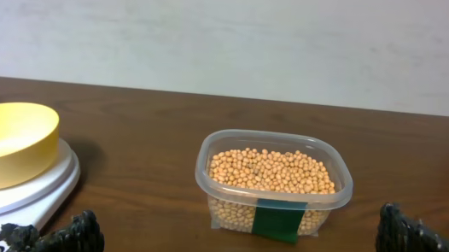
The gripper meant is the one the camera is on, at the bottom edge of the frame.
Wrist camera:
<question>If I wanted my jaws lined up with the white scale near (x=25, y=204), how far would I slide sideways?</question>
<answer>0.208 meters to the left</answer>
<question>How far do the fingertips need to slide left or right to match up with the pale-yellow bowl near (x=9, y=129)?</question>
<answer>0.266 meters to the left</answer>
<question>From the fingertips, how far forward (along the gripper axis) is the pale-yellow bowl?</question>
<answer>About 0.226 meters</answer>
<question>Where along the depth axis is the white scale, counting from the camera?</question>
<answer>About 0.273 meters</answer>
